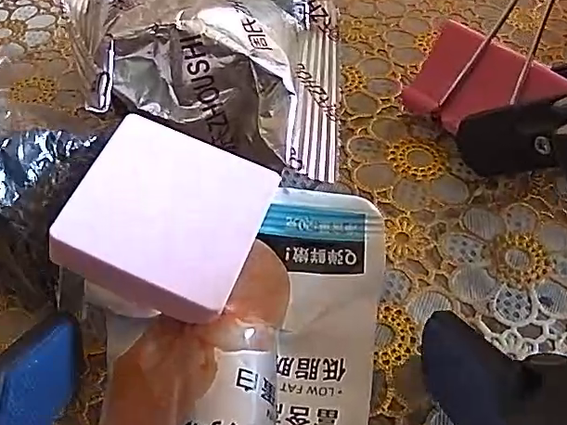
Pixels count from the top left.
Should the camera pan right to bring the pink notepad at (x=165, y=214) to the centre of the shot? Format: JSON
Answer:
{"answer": "no"}
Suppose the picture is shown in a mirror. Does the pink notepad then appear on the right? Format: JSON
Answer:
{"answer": "yes"}
